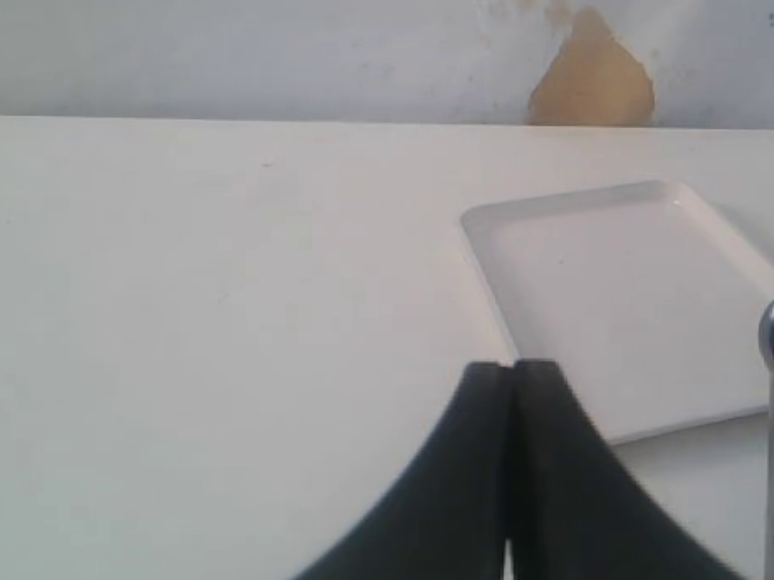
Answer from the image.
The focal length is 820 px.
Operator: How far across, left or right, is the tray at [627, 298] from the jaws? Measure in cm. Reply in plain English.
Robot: Estimate: 7.8 centimetres right.
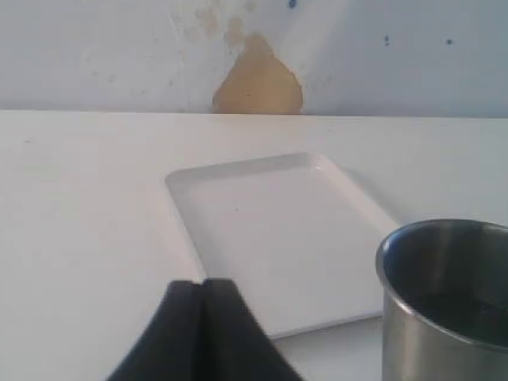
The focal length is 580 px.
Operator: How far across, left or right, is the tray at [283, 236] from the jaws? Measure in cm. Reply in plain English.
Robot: Estimate: 7.8 centimetres right.
